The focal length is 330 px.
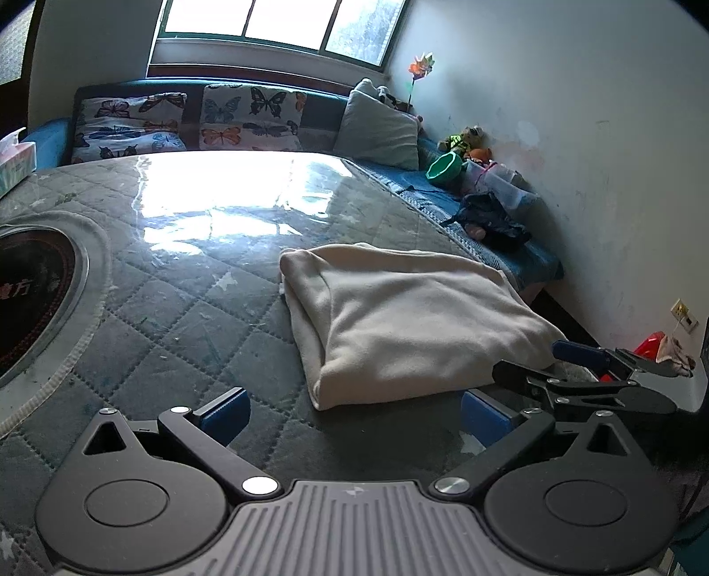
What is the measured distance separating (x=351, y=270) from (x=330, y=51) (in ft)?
9.62

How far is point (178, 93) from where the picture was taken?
49.35 inches

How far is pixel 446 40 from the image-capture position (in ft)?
6.22

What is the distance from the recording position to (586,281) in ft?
5.11

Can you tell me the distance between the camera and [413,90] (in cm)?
230.3

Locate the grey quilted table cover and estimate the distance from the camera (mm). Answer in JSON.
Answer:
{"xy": [177, 284], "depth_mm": 244}

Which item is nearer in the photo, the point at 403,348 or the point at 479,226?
the point at 403,348

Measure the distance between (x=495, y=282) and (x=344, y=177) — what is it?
0.34 meters

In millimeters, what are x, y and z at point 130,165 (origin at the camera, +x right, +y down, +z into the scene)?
(-358, -233, 393)

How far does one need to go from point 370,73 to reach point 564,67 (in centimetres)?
174.2

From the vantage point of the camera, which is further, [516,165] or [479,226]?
[516,165]

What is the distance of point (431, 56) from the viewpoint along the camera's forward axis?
1.84 m

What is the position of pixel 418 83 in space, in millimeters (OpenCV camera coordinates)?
(510, -1911, 2246)

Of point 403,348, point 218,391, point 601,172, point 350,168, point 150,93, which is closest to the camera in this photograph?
point 218,391

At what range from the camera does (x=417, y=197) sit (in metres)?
1.62

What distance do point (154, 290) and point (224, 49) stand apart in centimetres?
253.1

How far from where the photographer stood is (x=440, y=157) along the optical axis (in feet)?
6.32

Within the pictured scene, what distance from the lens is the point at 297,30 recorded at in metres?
1.94
